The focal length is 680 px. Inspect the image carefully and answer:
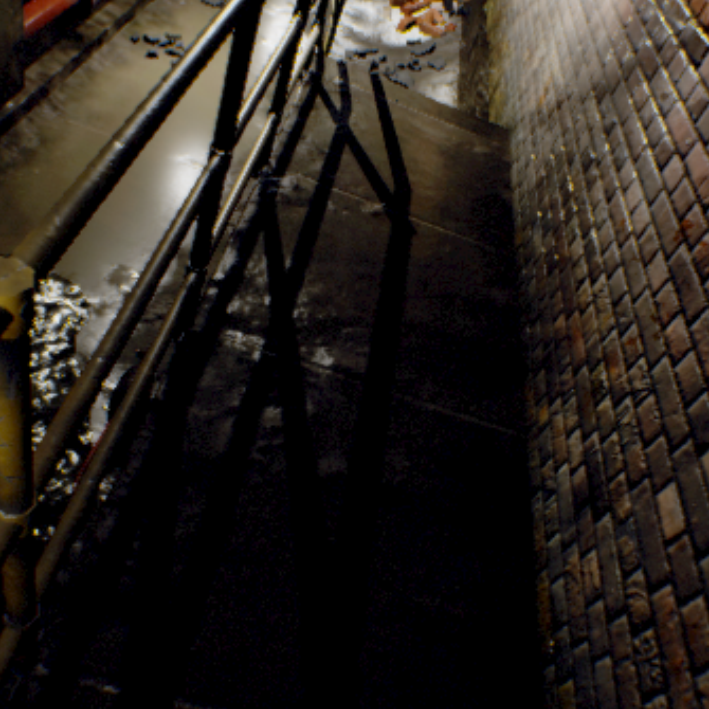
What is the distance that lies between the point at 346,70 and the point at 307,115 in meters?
0.78

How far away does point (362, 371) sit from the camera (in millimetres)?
2667

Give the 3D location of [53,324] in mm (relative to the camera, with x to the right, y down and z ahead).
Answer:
(-1536, -153, 3530)

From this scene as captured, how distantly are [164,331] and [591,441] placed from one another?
1411 millimetres

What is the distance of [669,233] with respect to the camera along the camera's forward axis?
6.94 feet

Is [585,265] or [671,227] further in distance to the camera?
[585,265]

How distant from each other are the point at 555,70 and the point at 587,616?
325 cm

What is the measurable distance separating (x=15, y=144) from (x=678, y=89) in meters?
3.96

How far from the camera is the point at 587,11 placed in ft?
12.3

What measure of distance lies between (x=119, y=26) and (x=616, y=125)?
4.72 m

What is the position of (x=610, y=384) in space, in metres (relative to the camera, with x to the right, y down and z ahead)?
(0.84, 0.10, 2.18)

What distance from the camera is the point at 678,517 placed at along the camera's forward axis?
1649 millimetres

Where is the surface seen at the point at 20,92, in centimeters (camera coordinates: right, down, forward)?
(-224, -176, 465)

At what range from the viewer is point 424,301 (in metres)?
3.10

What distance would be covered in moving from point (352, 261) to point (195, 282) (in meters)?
0.99

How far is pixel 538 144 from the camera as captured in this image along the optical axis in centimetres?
385

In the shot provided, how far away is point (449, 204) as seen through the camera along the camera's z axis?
148 inches

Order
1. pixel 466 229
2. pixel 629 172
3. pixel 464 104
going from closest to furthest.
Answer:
pixel 629 172 < pixel 466 229 < pixel 464 104

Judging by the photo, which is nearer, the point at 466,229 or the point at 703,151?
the point at 703,151

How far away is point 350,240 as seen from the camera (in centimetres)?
323

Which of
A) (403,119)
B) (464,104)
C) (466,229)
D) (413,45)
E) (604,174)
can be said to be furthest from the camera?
(413,45)

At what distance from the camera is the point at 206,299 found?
2662mm

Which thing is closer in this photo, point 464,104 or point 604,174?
point 604,174
